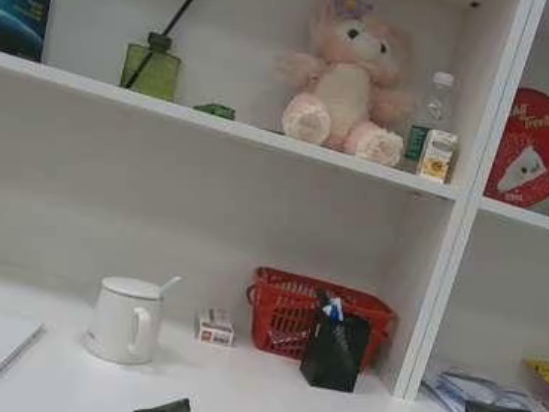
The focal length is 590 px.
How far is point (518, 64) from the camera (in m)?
0.857
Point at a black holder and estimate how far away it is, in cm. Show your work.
Position in the image: (331, 359)
Endpoints: (324, 387), (343, 320)
Span in the image = sqrt((343 - 324)^2 + (387 - 320)^2) = 70 px
Physical span: about 10.8 cm
Depth = focal length * physical span / span in the image = 590 * 10.8 / 70 = 91.0 cm
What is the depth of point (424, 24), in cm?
106.7
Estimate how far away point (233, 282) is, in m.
1.123
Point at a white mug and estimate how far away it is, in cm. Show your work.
Position in the image: (126, 321)
Endpoints: (115, 362), (138, 280)
Span in the image = sqrt((138 - 115)^2 + (362 - 280)^2) = 85 px
Physical span: about 11.2 cm
Depth = focal length * physical span / span in the image = 590 * 11.2 / 85 = 77.7 cm
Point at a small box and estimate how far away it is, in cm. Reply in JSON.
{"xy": [212, 321], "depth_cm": 99.9}
